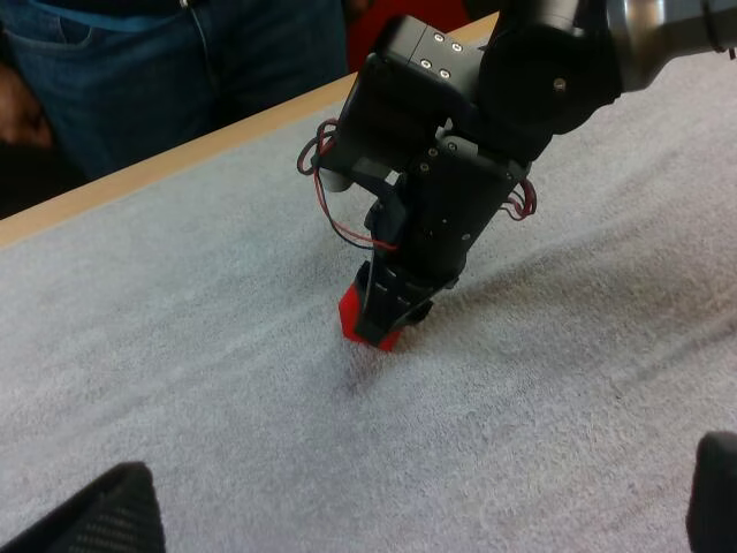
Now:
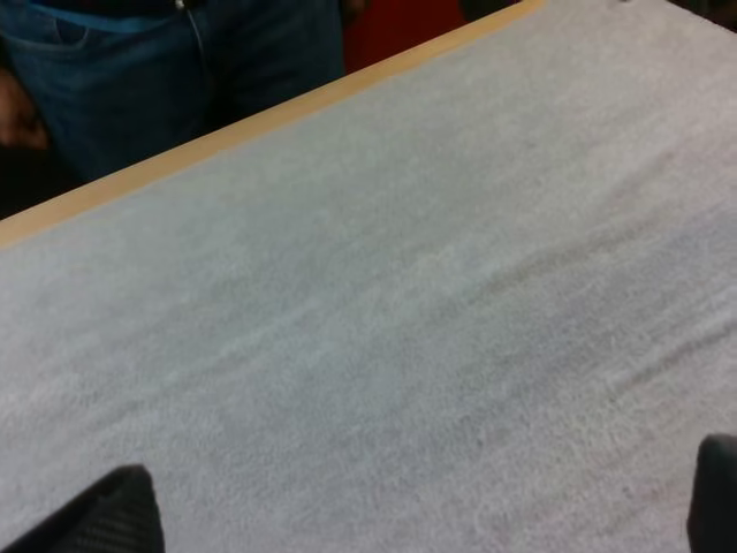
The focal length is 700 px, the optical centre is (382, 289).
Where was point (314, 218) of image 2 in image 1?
[319, 215]
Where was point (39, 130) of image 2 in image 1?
[43, 128]
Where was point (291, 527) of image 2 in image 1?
[297, 522]
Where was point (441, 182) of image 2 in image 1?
hidden
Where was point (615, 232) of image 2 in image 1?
[619, 230]
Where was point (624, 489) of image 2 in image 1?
[630, 485]
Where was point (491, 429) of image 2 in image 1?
[496, 425]
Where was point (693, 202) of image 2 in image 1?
[697, 200]
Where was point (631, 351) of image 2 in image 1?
[636, 348]
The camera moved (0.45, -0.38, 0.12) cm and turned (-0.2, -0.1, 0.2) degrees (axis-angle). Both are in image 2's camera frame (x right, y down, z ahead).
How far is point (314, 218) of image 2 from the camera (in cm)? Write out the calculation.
In image 1: (319, 215)
Lens distortion: small
With the camera's turn undone = (319, 215) rotated by (0.2, 0.1, -0.2) degrees = (320, 213)
Shift in x = 320 − 314 = 6 px, too small to triangulate
Estimated depth ≈ 61.3 cm
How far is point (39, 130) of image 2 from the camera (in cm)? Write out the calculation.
In image 1: (43, 128)
Lens distortion: small
With the camera's turn undone = (43, 128) rotated by (0.2, 0.1, -0.2) degrees = (44, 127)
Shift in x = 44 − 39 = 5 px, too small to triangulate
Estimated depth ≈ 72.6 cm
